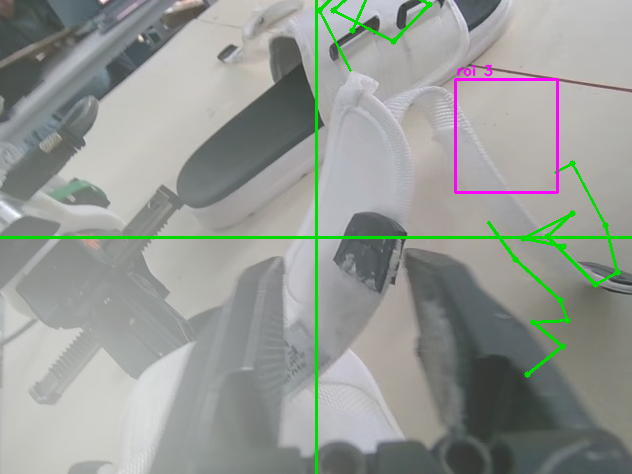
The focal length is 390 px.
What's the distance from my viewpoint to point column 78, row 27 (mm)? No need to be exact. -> 1216
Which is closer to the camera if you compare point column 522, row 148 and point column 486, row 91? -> point column 522, row 148
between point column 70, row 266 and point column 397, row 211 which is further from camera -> point column 70, row 266
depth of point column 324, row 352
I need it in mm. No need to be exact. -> 106
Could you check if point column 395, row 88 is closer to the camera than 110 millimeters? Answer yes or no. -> no
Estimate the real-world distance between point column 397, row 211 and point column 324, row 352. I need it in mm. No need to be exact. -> 43
